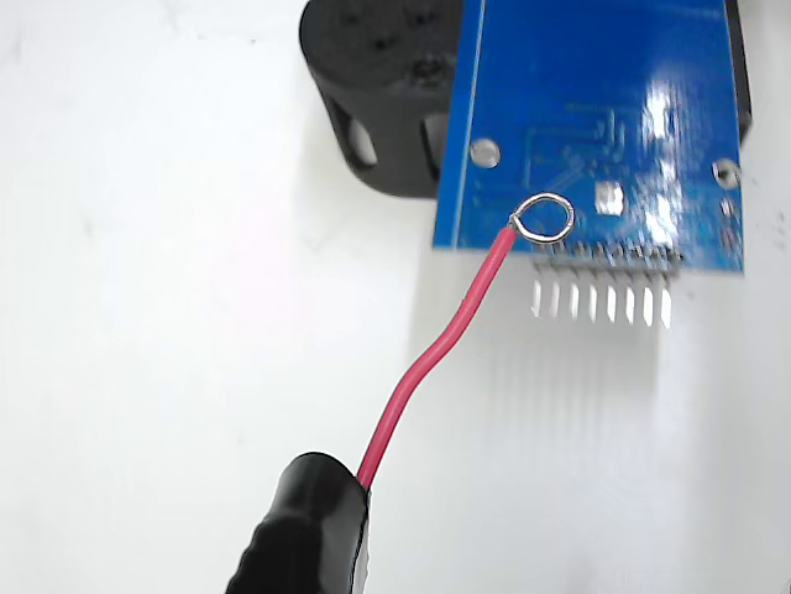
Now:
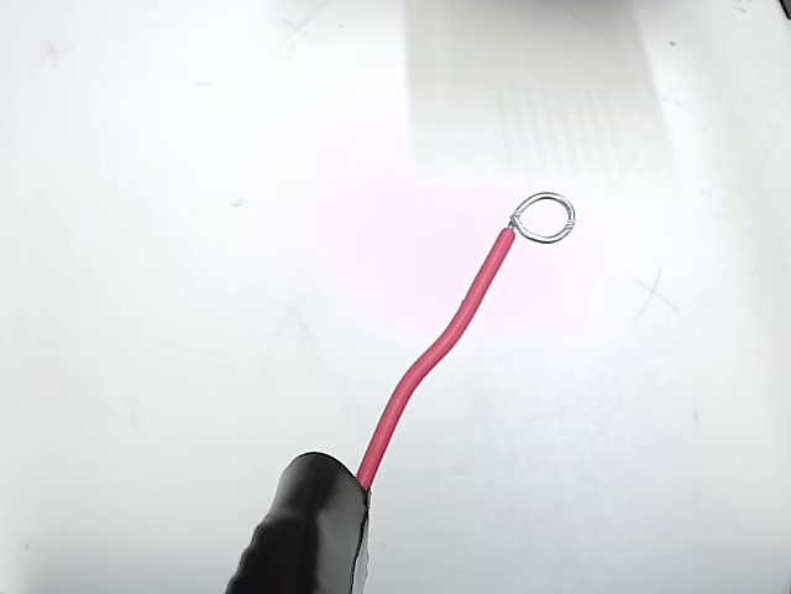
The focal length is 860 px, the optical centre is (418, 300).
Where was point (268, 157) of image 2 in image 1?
[278, 401]
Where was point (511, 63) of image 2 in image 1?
[524, 315]
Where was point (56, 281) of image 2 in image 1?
[92, 486]
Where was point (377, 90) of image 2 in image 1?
[387, 337]
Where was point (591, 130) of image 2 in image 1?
[588, 405]
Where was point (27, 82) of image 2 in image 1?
[67, 260]
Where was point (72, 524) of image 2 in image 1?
out of view
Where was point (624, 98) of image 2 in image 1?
[632, 366]
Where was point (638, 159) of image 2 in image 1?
[627, 441]
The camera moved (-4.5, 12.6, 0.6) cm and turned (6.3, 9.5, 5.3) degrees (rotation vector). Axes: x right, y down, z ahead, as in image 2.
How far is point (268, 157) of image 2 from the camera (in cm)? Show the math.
Match in image 1: (278, 401)
Lens distortion: small
With the camera's turn undone = (278, 401) rotated by (-6.3, -9.5, -5.3) degrees = (137, 525)
Shift in y = 525 − 157 = 368 px
Pixels from centre = 525 − 300 = 225 px
Depth = (focal length × move down − pixels from centre × move ahead) ÷ shift = (860 × 12.6 − 225 × 0.6) ÷ 368 = (10836 − 135) ÷ 368 = 10701 ÷ 368 = 29.1 cm
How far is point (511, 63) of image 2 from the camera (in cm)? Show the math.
Match in image 1: (524, 315)
Lens distortion: too large to triangulate
Depth ≈ 30.3 cm
